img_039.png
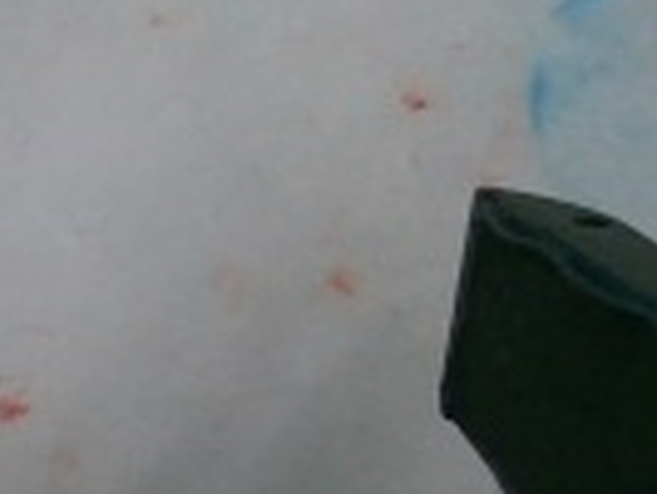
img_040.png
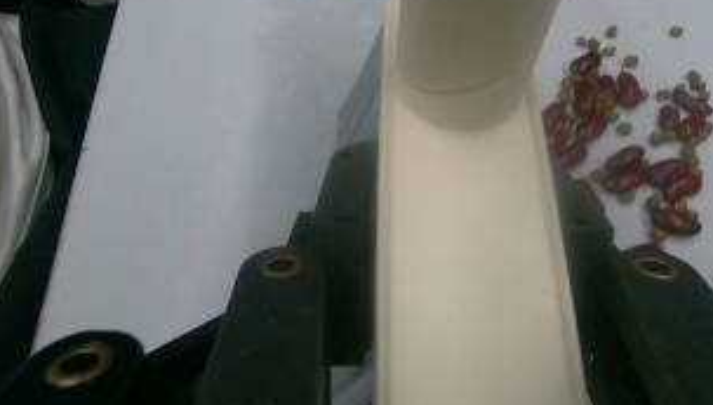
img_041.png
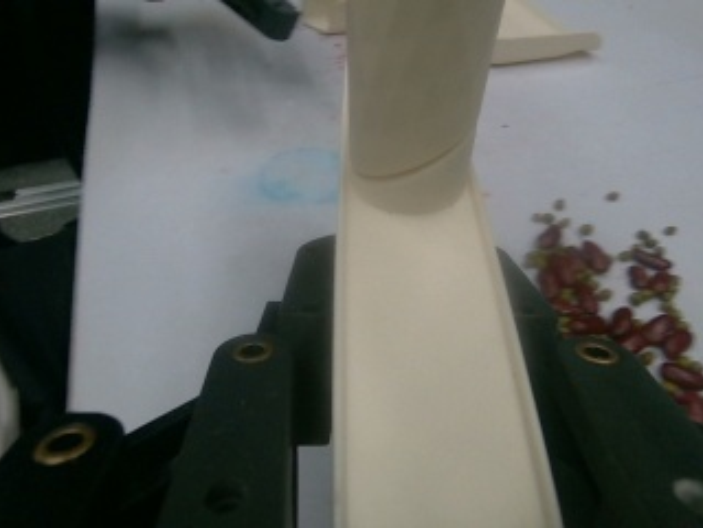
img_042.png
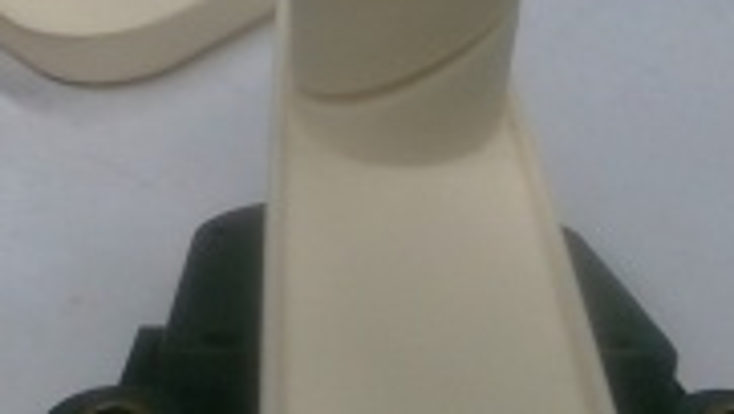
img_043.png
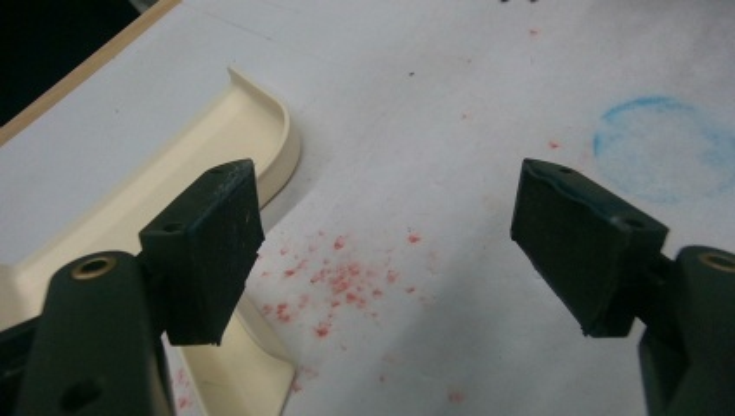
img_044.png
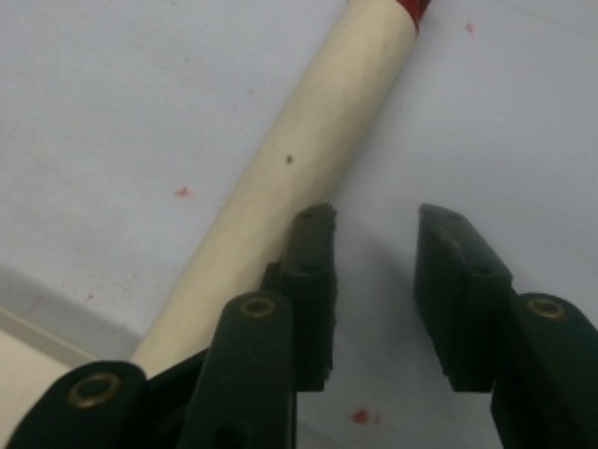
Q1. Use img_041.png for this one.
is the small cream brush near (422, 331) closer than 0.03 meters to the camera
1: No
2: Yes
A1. 1: No

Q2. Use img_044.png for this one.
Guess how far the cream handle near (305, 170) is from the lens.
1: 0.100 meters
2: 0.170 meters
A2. 1: 0.100 meters

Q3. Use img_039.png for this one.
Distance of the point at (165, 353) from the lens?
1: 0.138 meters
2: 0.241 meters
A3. 1: 0.138 meters

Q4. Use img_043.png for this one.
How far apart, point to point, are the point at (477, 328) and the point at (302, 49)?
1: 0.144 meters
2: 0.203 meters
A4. 2: 0.203 meters

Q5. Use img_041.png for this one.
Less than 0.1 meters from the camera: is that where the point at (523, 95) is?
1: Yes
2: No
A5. 2: No

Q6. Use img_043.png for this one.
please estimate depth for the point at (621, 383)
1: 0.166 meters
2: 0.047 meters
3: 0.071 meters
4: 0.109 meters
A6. 4: 0.109 meters

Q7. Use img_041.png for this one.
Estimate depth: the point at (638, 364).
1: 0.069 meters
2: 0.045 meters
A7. 1: 0.069 meters

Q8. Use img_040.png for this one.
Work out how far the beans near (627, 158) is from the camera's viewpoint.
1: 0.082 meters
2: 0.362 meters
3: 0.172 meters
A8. 3: 0.172 meters

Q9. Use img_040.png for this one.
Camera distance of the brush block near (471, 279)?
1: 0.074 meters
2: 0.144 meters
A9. 1: 0.074 meters

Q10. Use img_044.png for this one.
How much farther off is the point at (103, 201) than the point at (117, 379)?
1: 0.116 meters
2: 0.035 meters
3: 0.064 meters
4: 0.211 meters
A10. 3: 0.064 meters

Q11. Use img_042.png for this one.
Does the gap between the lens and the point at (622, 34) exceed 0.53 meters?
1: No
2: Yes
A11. 1: No

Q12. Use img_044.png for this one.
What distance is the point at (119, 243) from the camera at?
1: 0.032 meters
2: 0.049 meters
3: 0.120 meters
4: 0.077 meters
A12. 3: 0.120 meters

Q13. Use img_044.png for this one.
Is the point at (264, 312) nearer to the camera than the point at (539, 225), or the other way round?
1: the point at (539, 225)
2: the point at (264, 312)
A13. 2: the point at (264, 312)

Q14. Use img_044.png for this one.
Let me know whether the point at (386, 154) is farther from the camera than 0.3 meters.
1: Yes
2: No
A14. 2: No

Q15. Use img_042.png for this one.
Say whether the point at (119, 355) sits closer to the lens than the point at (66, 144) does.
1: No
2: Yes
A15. 2: Yes

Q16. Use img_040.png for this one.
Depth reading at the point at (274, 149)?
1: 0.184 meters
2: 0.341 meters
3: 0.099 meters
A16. 1: 0.184 meters

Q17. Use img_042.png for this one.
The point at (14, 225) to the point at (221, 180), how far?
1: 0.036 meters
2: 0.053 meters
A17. 2: 0.053 meters

